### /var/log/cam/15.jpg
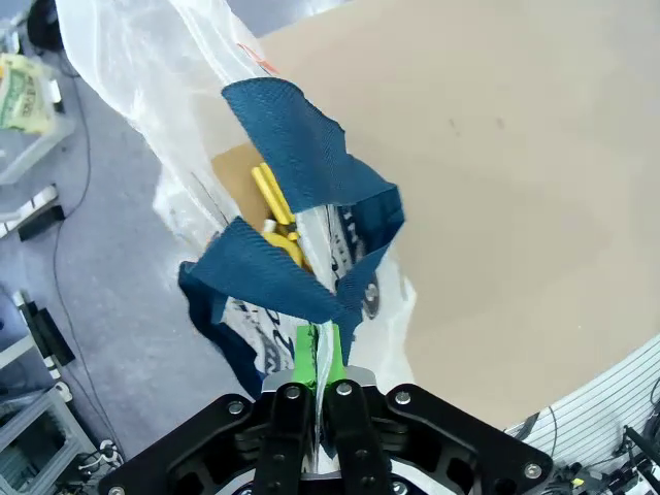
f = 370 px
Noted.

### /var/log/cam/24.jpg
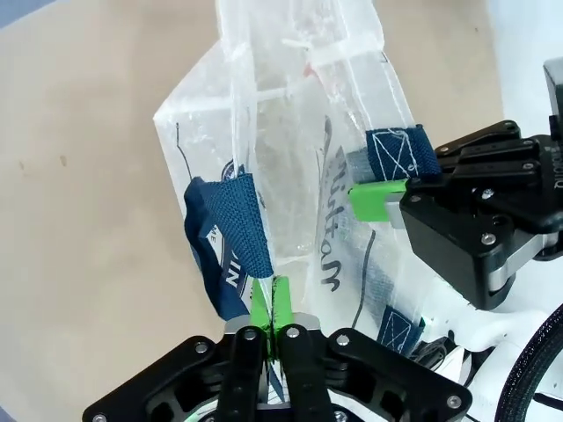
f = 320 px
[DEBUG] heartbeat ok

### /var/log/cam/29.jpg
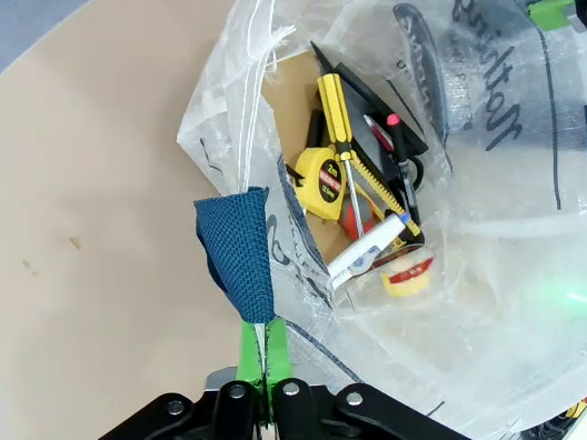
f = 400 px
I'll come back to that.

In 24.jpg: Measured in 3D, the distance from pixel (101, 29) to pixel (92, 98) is 84mm.
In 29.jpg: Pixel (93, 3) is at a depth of 339mm.
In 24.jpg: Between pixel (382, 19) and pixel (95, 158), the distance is 445mm.
